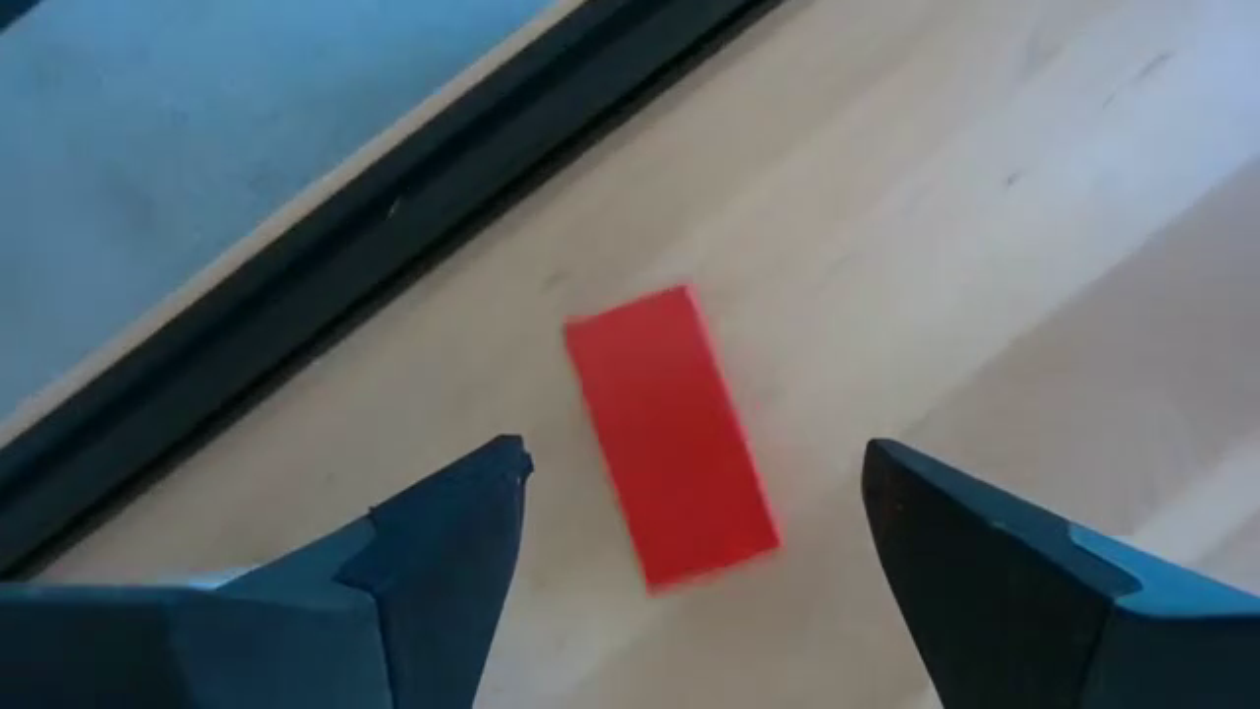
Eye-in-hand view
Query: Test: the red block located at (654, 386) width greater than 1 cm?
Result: yes
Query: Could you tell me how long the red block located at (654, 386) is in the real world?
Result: 5.9 cm
